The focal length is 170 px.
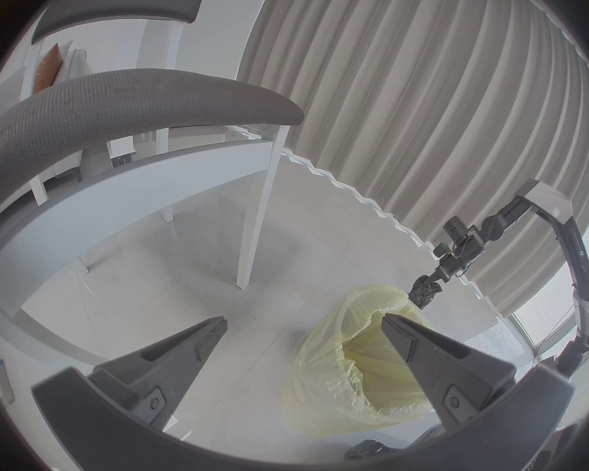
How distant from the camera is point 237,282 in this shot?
0.45 metres

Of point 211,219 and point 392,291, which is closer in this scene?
point 392,291

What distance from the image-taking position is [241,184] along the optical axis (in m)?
0.87

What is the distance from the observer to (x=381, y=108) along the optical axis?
0.91 meters

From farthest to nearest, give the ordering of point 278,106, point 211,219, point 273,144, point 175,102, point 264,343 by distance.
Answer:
1. point 211,219
2. point 264,343
3. point 273,144
4. point 278,106
5. point 175,102

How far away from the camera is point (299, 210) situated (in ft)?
2.81

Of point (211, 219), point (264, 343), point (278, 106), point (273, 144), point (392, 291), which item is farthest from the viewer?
point (211, 219)

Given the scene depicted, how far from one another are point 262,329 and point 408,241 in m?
1.11

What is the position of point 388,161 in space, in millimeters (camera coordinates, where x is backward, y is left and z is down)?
(-1053, -672, -528)

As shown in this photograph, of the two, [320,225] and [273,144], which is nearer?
[273,144]

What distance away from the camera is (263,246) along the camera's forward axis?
0.61 meters

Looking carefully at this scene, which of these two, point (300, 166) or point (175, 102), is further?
point (300, 166)

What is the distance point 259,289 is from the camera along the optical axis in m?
0.49

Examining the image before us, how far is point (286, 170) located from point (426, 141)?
0.99 m

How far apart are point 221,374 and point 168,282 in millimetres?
277

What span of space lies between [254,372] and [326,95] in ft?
5.38

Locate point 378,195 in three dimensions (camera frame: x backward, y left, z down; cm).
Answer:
(-122.5, -65.9, -31.6)

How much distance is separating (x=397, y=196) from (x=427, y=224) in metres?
0.32

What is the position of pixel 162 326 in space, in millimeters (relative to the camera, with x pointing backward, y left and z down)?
(-315, 317, 218)

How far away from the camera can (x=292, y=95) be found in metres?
1.17

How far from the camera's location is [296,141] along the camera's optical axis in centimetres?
136.7

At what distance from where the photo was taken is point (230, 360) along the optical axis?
12.71 inches

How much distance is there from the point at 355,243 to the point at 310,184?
0.56m
